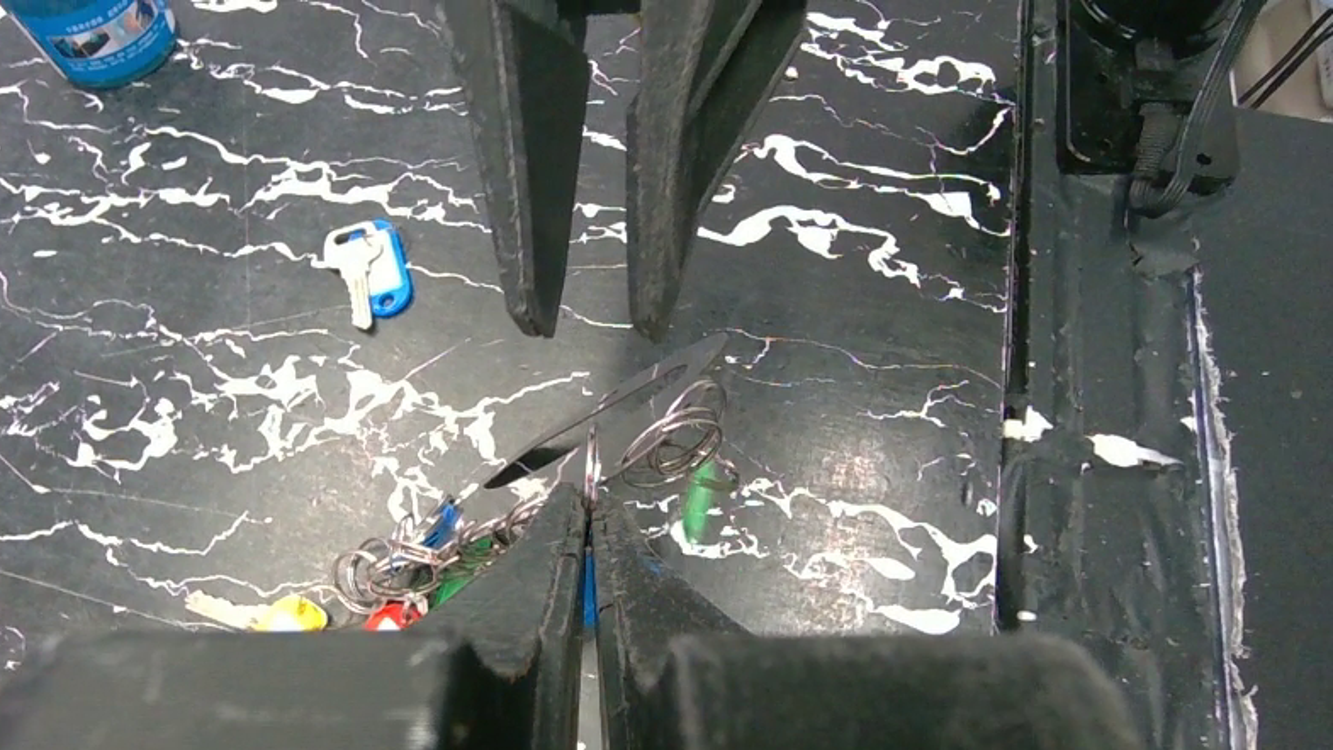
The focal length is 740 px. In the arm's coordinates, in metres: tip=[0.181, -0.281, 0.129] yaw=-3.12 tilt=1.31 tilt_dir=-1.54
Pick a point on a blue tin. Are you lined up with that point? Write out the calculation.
Blue tin: pixel (106, 41)
Where the gripper would land if it went straight down: (604, 606)
Offset right in the image ≈ -0.237 m
Offset up in the image ≈ 0.261 m
Image right, in the arm's axes = (cos(yaw), sin(yaw)) = (cos(-3.12), sin(-3.12)) = (-1.000, -0.022)
Image up, in the arm's axes = (-sin(yaw), cos(yaw)) = (0.022, -1.000)
Move = offset right * image right + offset up * image up = -0.237 * (-1.000, -0.022) + 0.261 * (0.022, -1.000) = (0.243, -0.256) m
Goal = tip + move = (0.181, -0.281) + (0.243, -0.256) = (0.424, -0.537) m
Length of the move = sqrt(0.243^2 + (-0.256)^2) = 0.353 m
Lined up (within 0.02 m)? 0.353 >= 0.02, so no
